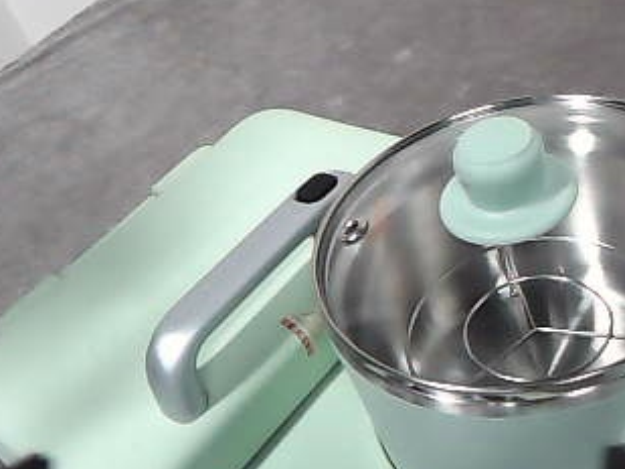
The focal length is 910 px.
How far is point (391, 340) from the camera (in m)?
0.36
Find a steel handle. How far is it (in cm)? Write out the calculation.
Location: (203, 306)
Endpoints: (158, 405), (285, 201)
Size in the image = √((285 - 158)² + (405 - 201)²) = 240 px
Real size ≈ 10.7 cm
Depth = focal length × real size / size in the image = 910 × 10.7 / 240 = 40.6 cm
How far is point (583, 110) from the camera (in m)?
0.36
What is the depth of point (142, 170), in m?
0.72
